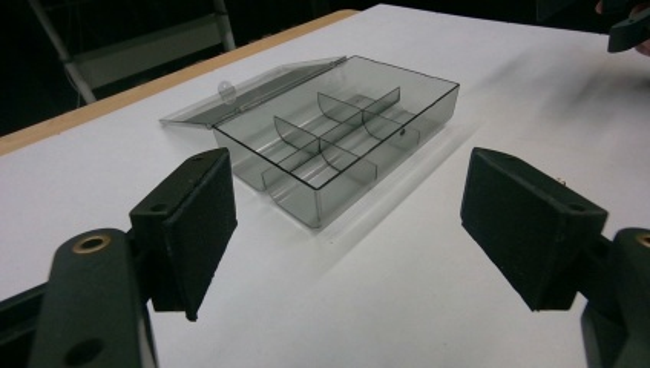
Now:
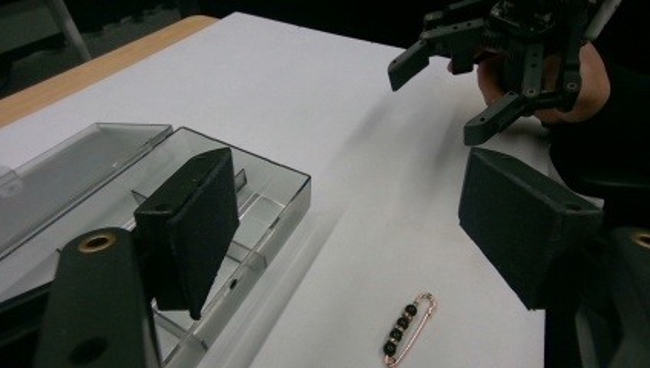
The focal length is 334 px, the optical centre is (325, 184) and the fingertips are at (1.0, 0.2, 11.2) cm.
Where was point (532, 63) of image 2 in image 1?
out of view
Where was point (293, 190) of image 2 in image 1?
[442, 92]
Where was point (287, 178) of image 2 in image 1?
[437, 86]
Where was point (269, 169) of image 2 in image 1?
[422, 81]
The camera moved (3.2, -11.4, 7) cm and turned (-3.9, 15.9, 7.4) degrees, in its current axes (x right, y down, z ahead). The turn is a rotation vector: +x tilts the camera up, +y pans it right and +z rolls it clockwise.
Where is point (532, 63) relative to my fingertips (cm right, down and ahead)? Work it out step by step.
Same point in image 1: out of view, so can't triangulate
Depth by eye: about 22.6 cm
Right of the camera: about 14.2 cm
Down from the camera: about -8.3 cm
From the fingertips = (right, down, depth) - fingertips = (14.2, -8.3, 22.6) - (1.0, 0.2, 11.2) = (13.2, -8.5, 11.4) cm
Between the fingers? no
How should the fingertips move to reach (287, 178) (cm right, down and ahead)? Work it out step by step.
Same point in image 1: (437, 86)
Lens distortion: small
Corrected for the turn = (437, 86) rotated by (3.9, -15.9, -7.4) degrees = (328, 58)
Disparity in y = 58 - 178 = -120 px
Pixels from centre = 58 - 184 = -126 px
Depth = (focal length * move down - pixels from centre * move ahead) / disparity = (334 * (-11.4) - (-126) * 7) / (-120) = (-3807.6 - (-882)) / (-120) = -2925.6 / (-120) = 24.4 cm
Right of the camera = (x - centre x) * depth / focal length = (287 - 325) * 24.4 / 334 = -2.8 cm
Down from the camera = (y - centre y) * depth / focal length = (178 - 184) * 24.4 / 334 = -0.4 cm
From the fingertips = (right, down, depth) - fingertips = (-2.8, -0.4, 24.4) - (1.0, 0.2, 11.2) = (-3.8, -0.6, 13.2) cm
Between the fingers? no
